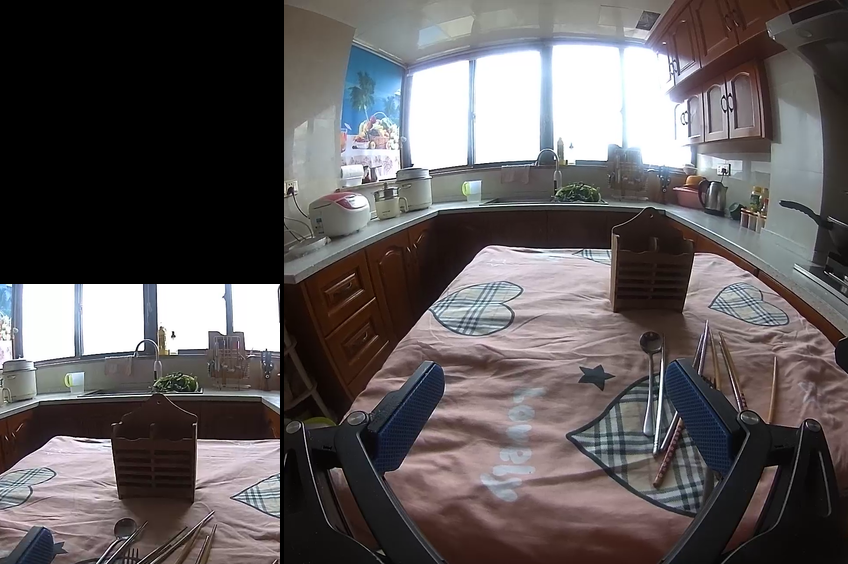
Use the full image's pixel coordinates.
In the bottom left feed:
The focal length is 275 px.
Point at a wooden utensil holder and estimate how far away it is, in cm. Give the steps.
Pixel: (154, 450)
Opposite edges: (151, 498), (156, 392)
Size in the image = √((156 - 151)² + (498 - 392)²) = 106 px
Real size ≈ 19.6 cm
Distance from the camera = focal length × real size / size in the image = 275 × 19.6 / 106 = 50.8 cm
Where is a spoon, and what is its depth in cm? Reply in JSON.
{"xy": [125, 527], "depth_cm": 39.9}
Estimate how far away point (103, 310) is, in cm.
219.7
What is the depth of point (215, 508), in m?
0.458
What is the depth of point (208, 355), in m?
1.837
